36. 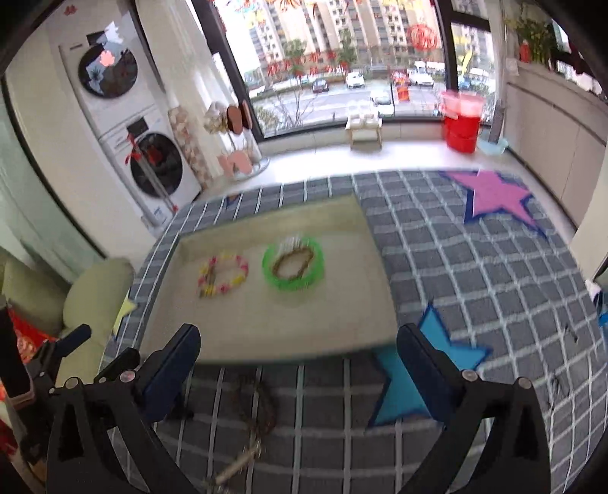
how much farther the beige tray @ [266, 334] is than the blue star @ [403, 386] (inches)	2.7
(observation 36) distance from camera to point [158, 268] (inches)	14.5
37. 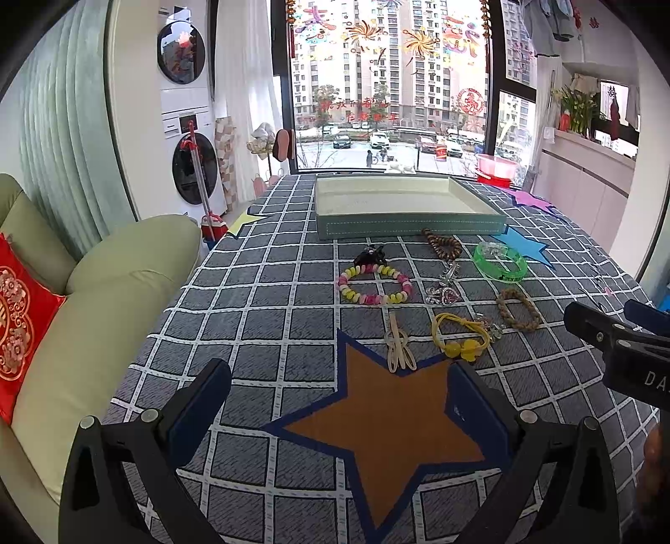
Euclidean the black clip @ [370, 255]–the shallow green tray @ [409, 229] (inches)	3.6
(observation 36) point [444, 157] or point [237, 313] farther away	point [444, 157]
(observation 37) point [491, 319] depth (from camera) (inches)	8.5
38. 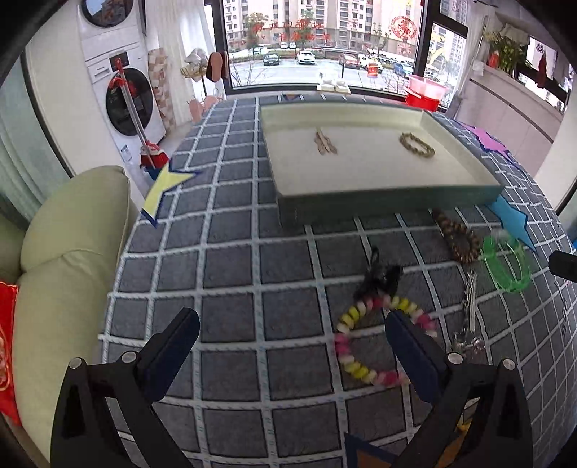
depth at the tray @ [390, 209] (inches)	7.1
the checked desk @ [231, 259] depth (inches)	6.4
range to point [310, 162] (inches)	8.9
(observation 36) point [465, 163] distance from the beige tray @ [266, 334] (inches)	68.6
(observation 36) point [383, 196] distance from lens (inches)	13.2
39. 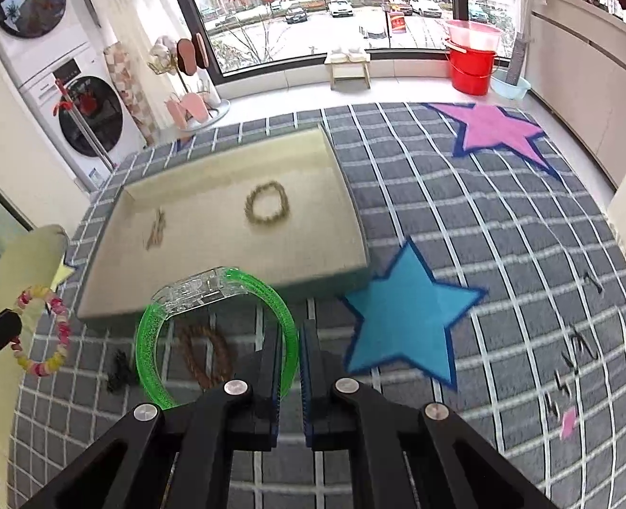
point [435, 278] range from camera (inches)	9.0
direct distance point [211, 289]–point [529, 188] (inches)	13.5
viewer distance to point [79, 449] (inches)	6.6
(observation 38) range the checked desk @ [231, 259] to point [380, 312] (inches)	4.5
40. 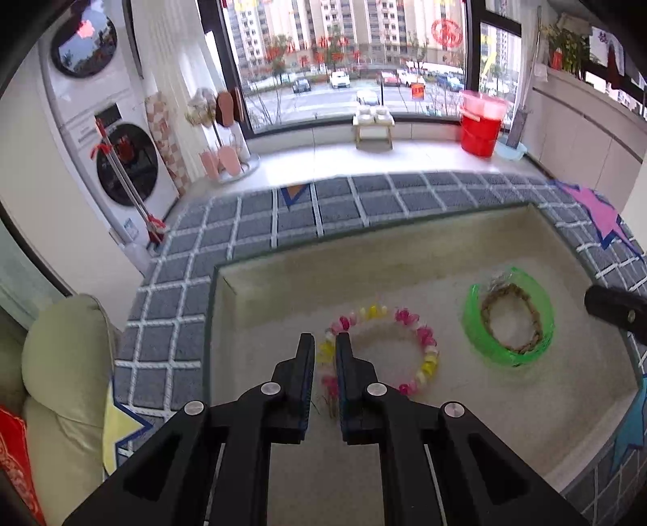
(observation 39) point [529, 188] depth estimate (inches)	10.5
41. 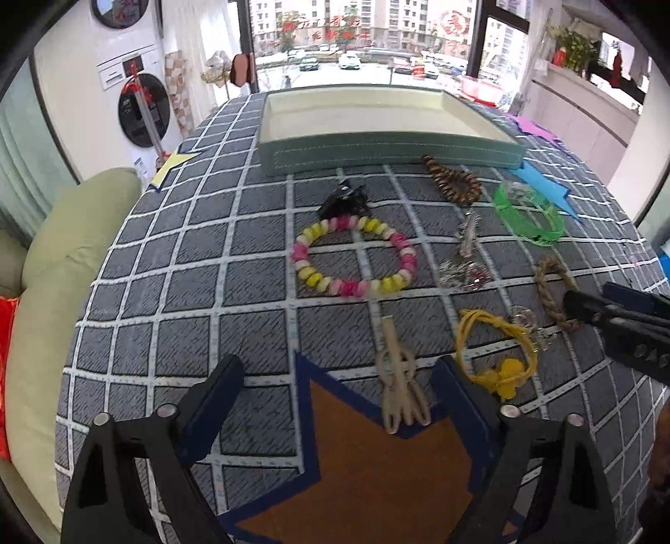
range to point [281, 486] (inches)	3.4
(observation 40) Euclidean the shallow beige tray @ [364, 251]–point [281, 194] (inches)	5.6
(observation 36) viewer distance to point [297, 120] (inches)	69.2
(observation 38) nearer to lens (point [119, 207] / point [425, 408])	point [425, 408]
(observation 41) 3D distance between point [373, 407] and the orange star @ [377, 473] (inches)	1.2
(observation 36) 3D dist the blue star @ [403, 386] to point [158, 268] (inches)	16.1
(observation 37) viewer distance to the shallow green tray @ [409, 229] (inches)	13.1
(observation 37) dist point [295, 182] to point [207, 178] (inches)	53.7
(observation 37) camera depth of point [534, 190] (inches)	67.1
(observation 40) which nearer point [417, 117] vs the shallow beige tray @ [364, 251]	shallow beige tray @ [364, 251]
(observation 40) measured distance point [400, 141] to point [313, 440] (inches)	75.3
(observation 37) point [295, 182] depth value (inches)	22.2
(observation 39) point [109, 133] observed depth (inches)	50.7
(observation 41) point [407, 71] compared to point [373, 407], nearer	point [373, 407]
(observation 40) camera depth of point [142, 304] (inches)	7.6
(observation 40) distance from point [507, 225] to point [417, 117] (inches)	70.1
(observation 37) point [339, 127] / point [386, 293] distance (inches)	83.9
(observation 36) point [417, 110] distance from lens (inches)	57.2
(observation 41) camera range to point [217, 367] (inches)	3.8
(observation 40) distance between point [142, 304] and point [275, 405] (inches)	8.0
